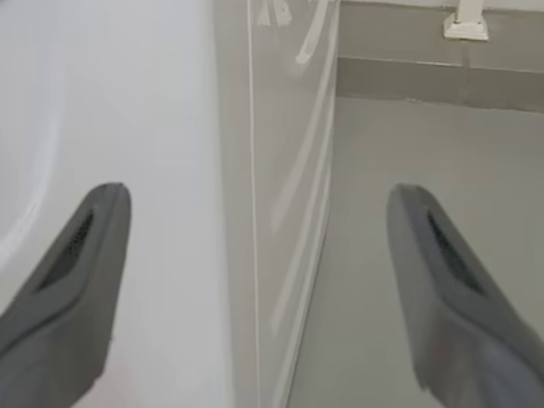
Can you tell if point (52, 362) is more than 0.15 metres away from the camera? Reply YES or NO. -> NO
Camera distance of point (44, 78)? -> 27.4 centimetres, roughly.
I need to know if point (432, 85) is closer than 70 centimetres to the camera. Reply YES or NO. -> NO
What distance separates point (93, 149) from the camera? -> Its depth is about 27.2 centimetres.
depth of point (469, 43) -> The camera is 105.3 centimetres from point (469, 43).
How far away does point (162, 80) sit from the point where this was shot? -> 24.3 centimetres or so.
